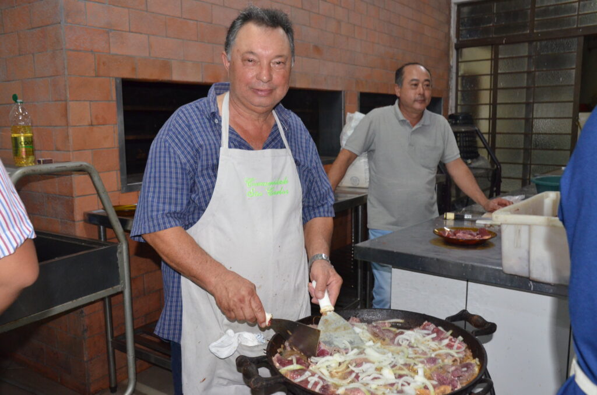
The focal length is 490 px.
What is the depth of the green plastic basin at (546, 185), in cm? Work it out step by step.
Edge pixels: (532, 181), (561, 178)
Actual size ≈ 18.8 cm
Size in pixels = sqrt((561 - 532)^2 + (181 - 178)^2) = 29 px
Distance from the camera = focal length * actual size / size in pixels = 490 * 18.8 / 29 = 317.7 cm
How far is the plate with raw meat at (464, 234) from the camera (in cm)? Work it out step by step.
Edge pixels: (434, 233), (496, 233)
Actual size ≈ 28.4 cm
Size in pixels = 496 - 434 = 62 px
Distance from the camera = focal length * actual size / size in pixels = 490 * 28.4 / 62 = 224.5 cm
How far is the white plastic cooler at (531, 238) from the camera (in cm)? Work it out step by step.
Edge pixels: (546, 191), (546, 283)
Actual size ≈ 31.8 cm
Size in pixels = 283 - 191 = 92 px
Distance from the camera = focal length * actual size / size in pixels = 490 * 31.8 / 92 = 169.4 cm
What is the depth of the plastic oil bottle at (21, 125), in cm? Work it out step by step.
Edge pixels: (16, 94), (23, 166)
Actual size ≈ 40.0 cm
Size in pixels = sqrt((23 - 16)^2 + (166 - 94)^2) = 72 px
Distance from the camera = focal length * actual size / size in pixels = 490 * 40.0 / 72 = 272.2 cm
